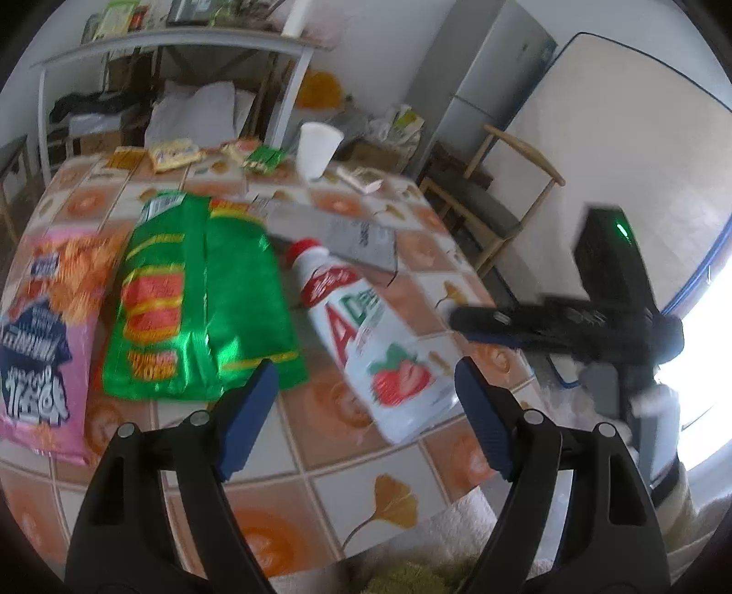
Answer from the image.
<question>Would the green snack bag at x=201, y=297 have to move leftward in the picture to reach its centre?</question>
<answer>No.</answer>
<question>If this photo were placed immediately to the right of another photo, would the green snack bag at x=201, y=297 be closer to the join than to this photo's outer edge?</question>
<answer>Yes.</answer>
